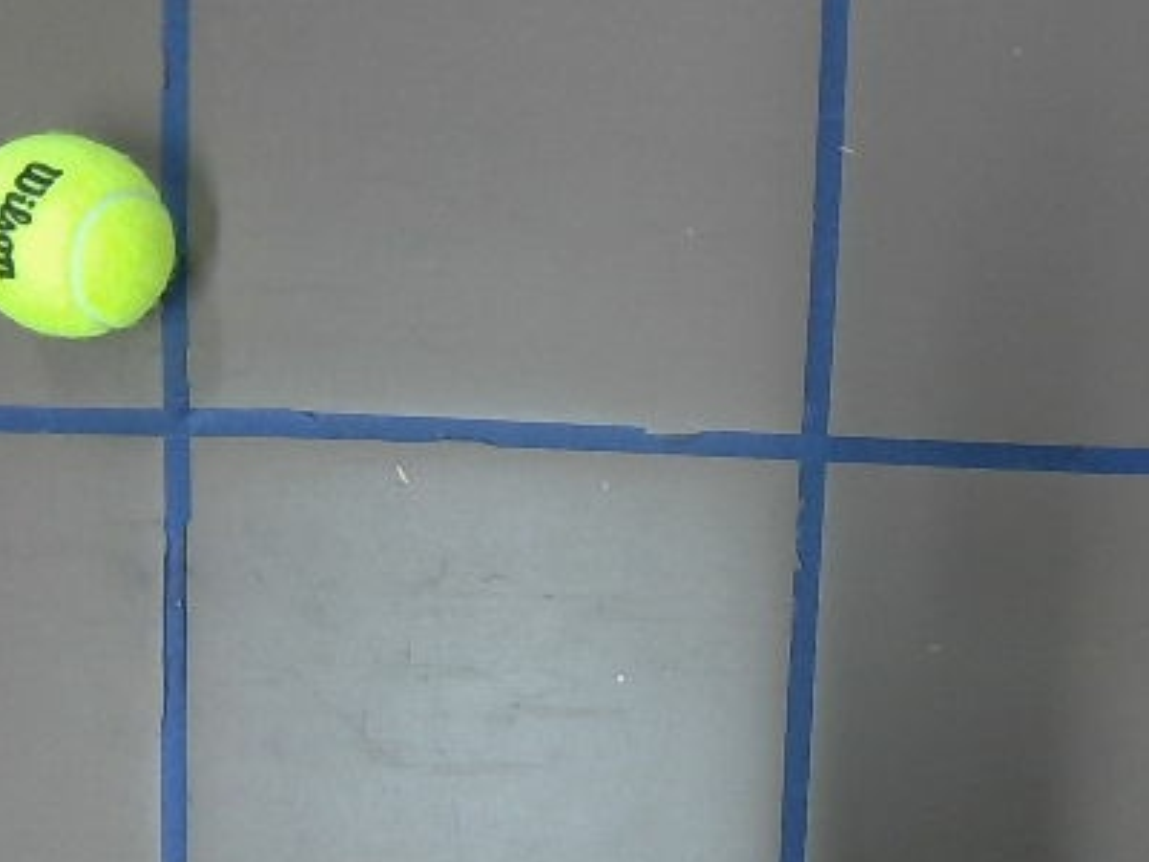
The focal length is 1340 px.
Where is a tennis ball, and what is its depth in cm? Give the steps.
Position in the image: (70, 234)
Opposite edges: (66, 133), (66, 337)
Size in pixels = 337 − 133 = 204 px
Physical size ≈ 6.8 cm
Distance = focal length × physical size ÷ size in pixels = 1340 × 6.8 ÷ 204 = 44.7 cm
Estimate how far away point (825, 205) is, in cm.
49.5
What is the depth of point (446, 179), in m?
0.493
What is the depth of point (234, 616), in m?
0.510
